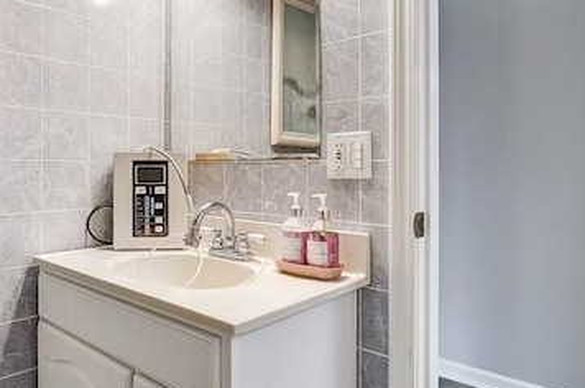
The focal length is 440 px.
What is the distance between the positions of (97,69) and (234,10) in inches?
20.0

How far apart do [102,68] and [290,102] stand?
0.66 metres

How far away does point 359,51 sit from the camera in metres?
1.17

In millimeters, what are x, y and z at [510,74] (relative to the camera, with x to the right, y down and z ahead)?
(997, -579, 2260)

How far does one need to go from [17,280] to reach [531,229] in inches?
85.7

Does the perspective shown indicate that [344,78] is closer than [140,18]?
Yes

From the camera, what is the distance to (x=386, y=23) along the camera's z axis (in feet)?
3.67

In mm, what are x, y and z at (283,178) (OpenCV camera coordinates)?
(-38, -51, 1315)

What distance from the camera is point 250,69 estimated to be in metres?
1.39

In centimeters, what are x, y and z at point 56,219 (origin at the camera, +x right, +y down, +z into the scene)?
(-76, 8, 129)

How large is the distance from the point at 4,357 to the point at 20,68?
86 cm

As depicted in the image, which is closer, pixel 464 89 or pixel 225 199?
pixel 225 199

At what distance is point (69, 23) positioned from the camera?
1259mm

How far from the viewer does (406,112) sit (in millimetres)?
1097

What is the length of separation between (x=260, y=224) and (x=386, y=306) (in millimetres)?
411

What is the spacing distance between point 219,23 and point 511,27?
1.50 meters

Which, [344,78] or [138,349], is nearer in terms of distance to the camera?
[138,349]

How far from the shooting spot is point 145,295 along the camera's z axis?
0.89 m

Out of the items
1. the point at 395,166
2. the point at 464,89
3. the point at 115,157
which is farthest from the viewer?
the point at 464,89

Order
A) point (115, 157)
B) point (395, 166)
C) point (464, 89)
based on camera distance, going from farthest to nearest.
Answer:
point (464, 89)
point (115, 157)
point (395, 166)

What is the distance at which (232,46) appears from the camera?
1.43 m

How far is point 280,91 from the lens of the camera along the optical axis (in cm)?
133

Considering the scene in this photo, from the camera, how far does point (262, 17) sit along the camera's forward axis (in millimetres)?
1343
